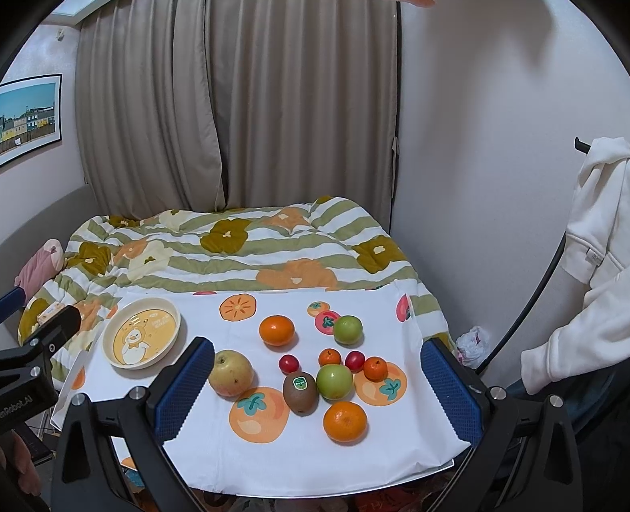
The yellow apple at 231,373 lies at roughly 30.1 centimeters from the camera.
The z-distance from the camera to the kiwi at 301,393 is 30.0 centimeters.
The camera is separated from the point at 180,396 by 7.2 centimeters.
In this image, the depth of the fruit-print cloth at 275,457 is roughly 23.9 centimeters.
